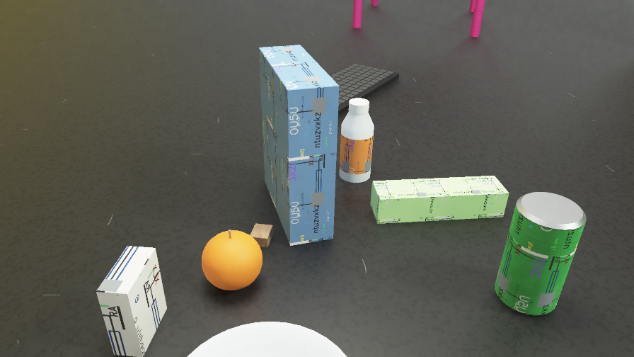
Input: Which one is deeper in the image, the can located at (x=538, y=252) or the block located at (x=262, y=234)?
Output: The block
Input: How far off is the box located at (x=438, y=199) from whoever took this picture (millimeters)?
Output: 666 millimetres
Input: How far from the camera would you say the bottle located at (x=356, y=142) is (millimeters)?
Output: 735 millimetres
